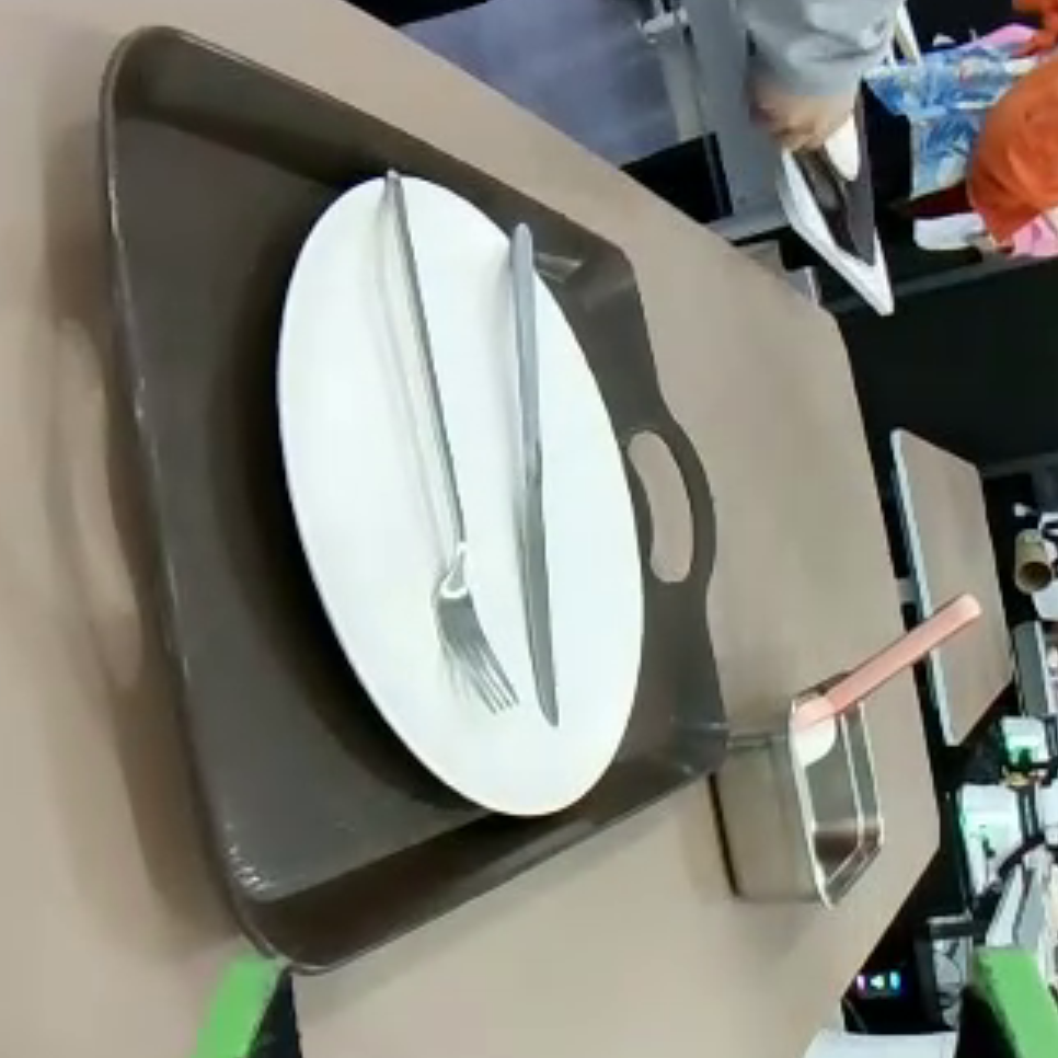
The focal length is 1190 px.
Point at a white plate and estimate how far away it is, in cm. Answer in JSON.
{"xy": [359, 451], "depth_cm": 39.9}
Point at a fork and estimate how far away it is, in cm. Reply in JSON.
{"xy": [468, 648], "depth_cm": 44.6}
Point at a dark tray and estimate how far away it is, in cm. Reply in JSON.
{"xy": [343, 846], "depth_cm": 37.7}
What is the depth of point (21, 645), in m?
0.28
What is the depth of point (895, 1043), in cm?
115.7
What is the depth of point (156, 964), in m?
0.30
